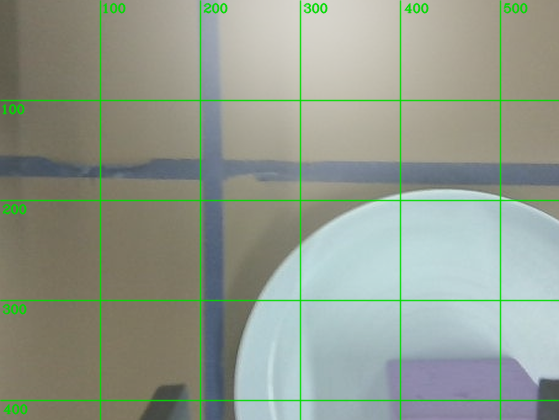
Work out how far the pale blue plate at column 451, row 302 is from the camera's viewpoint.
0.26 m
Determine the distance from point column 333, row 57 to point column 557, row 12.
0.10 m
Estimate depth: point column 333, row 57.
0.26 m
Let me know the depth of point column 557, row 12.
0.24 m
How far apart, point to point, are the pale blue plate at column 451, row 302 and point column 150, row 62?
0.18 m
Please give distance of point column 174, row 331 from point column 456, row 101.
0.17 m
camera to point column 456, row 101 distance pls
0.25 m
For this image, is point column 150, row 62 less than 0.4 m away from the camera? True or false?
True
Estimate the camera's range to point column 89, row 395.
0.29 m
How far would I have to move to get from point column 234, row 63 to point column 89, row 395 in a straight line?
0.18 m
